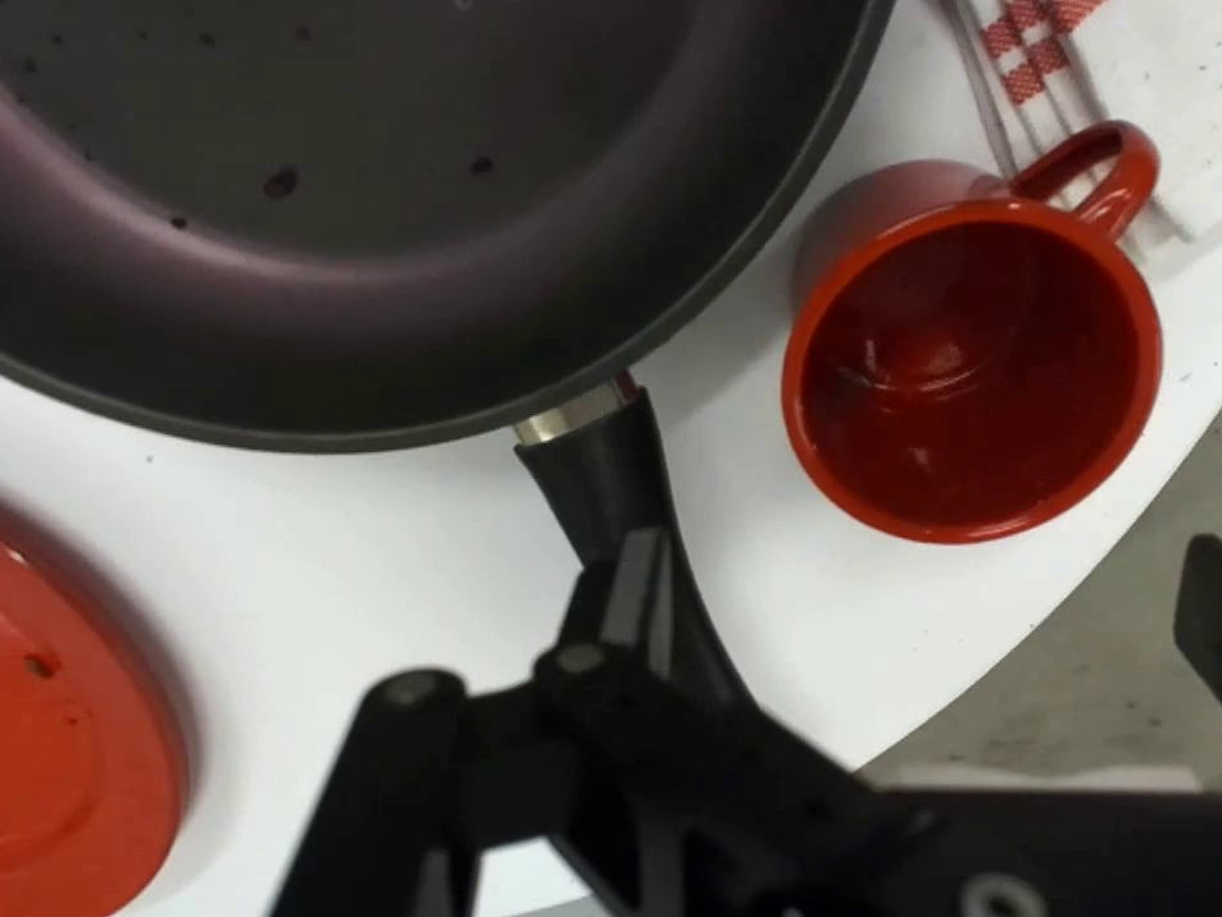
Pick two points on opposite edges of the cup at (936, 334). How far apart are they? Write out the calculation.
Actual size ≈ 8.6 cm
Opposite edges: (791, 336), (1160, 331)
Apparent size = √((1160 − 791)² + (336 − 331)²) = 369 px
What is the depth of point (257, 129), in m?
0.272
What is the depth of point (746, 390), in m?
0.309
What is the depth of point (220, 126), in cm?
27.1
